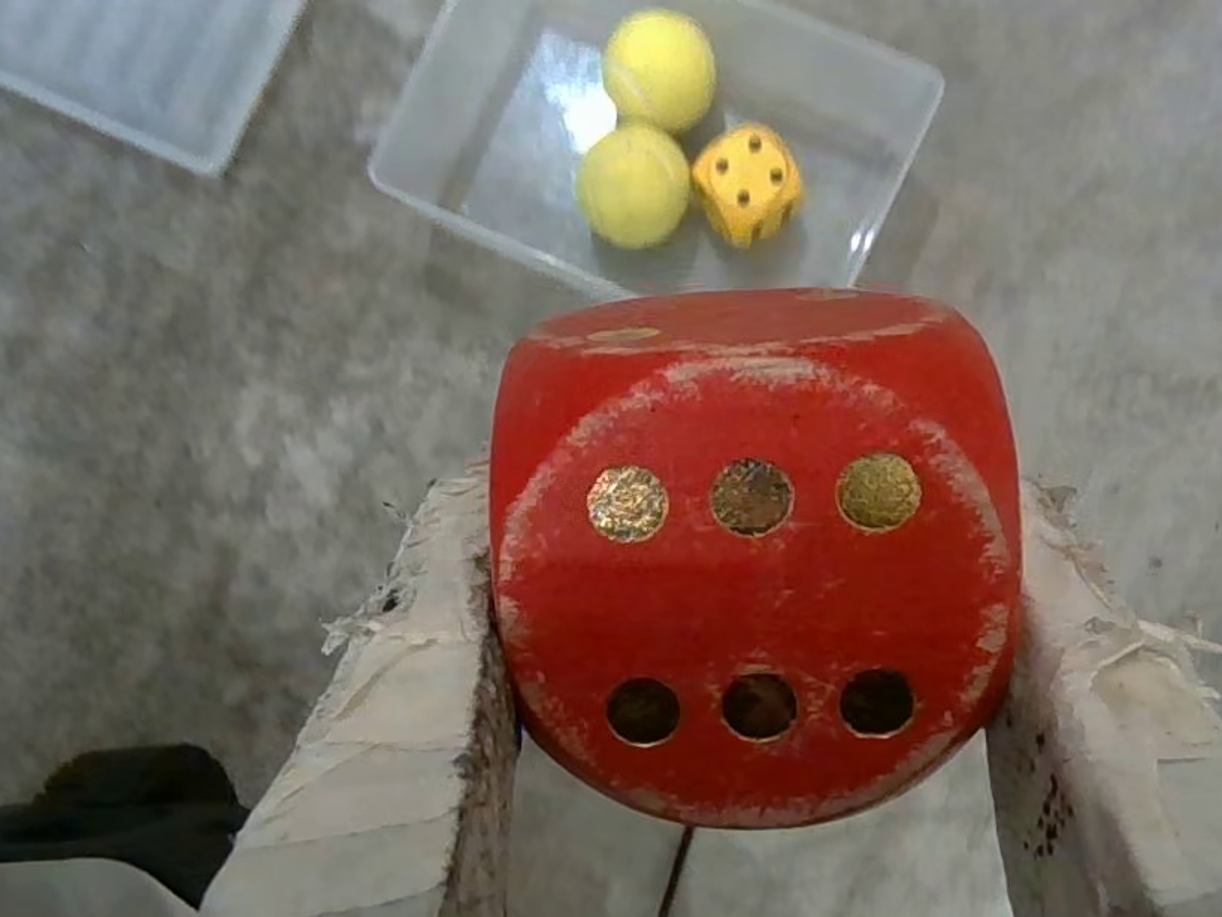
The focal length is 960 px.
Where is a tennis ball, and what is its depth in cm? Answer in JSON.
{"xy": [659, 61], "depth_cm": 53.2}
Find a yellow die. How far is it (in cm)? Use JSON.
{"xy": [746, 173], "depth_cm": 53.2}
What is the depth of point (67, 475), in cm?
61.2
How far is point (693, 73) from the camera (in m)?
0.534
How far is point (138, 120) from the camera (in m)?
0.612
